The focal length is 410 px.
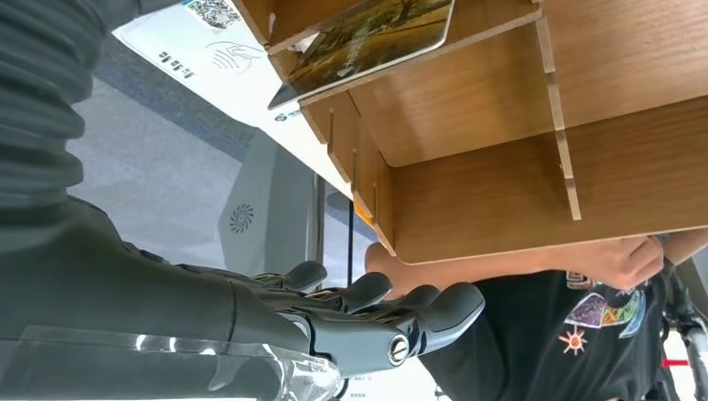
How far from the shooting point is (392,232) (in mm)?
213

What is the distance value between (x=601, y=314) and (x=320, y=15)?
611mm

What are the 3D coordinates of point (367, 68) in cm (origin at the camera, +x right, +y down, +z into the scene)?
(0.3, -2.9, 9.0)

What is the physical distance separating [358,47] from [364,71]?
0.054ft

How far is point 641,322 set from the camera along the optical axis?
24.51 inches

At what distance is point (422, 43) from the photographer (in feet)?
0.279

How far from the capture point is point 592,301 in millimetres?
567

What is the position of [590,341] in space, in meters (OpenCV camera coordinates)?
(0.329, 0.196, 0.567)

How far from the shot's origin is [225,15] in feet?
0.600

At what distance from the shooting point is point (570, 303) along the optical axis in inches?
21.91

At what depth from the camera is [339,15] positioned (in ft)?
0.420

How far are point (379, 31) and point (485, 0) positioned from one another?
1.68 inches

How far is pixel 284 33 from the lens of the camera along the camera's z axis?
13.8cm

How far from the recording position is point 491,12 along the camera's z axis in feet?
0.396

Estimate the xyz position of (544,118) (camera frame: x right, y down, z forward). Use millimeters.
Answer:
(88, -38, 190)
